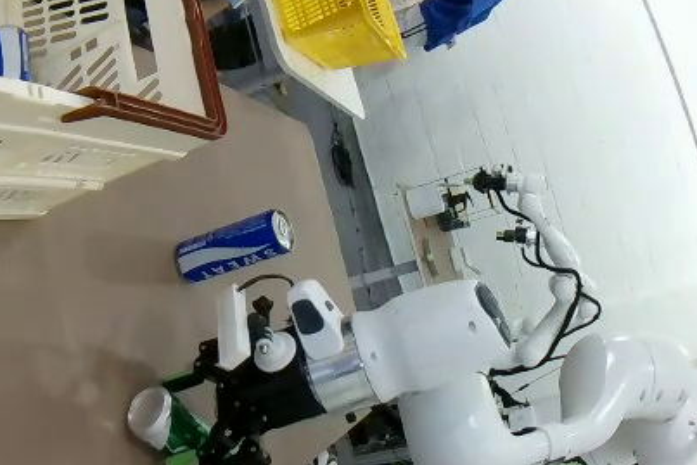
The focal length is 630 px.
### Determine whether the blue can @ column 237, row 242 is narrower than 37 mm.
No.

### The blue can @ column 237, row 242 is how far from the camera? Tell me briefly.
It's roughly 694 mm from the lens.

### In the real world, how long is the blue can @ column 237, row 242? Tell me briefly.
It measures roughly 138 mm.

